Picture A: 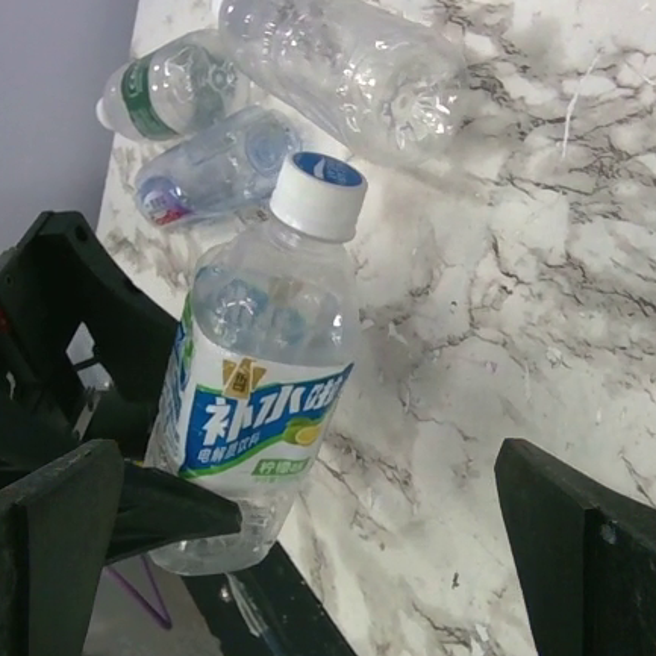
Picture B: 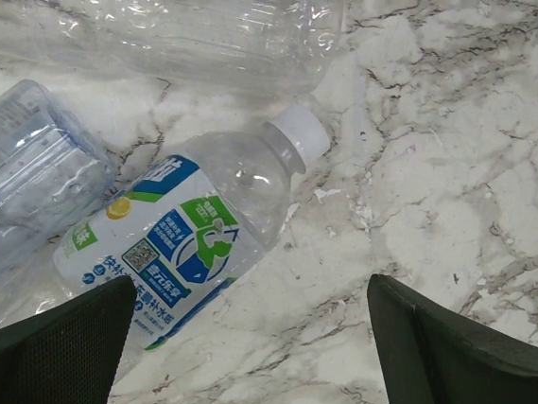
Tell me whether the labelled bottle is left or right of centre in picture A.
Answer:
Left
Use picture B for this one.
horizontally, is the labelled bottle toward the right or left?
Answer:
Left
